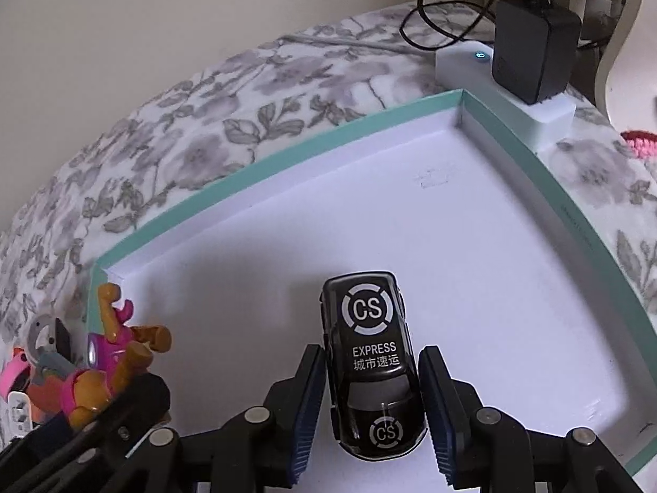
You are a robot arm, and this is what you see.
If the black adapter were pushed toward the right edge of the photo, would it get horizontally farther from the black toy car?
Yes

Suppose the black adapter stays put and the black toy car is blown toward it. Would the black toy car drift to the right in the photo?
Yes

